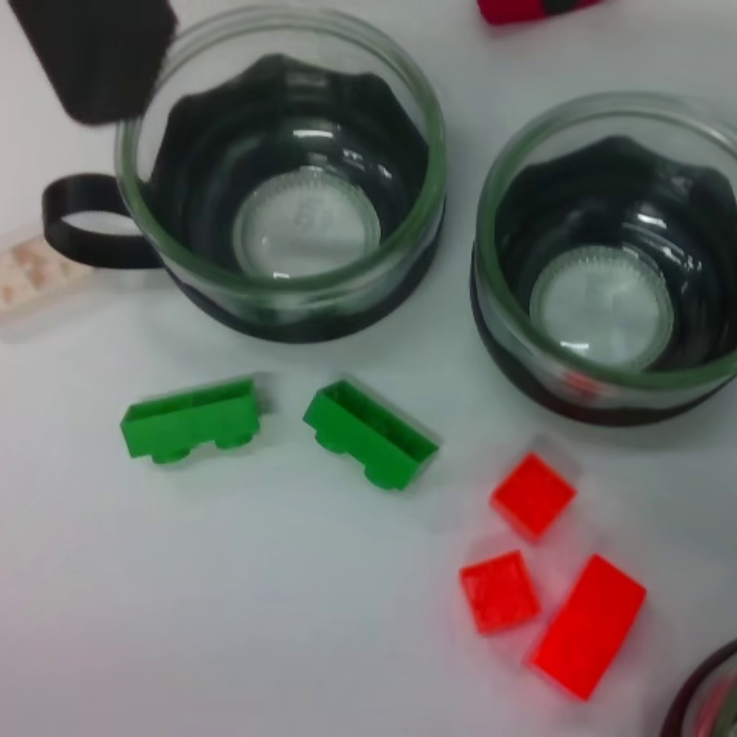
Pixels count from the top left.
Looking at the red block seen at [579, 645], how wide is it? 0.016m
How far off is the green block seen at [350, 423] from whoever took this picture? 0.228m
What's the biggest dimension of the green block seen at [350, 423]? 0.031m
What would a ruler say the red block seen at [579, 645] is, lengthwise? 0.029m
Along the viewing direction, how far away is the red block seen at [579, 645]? 0.217m
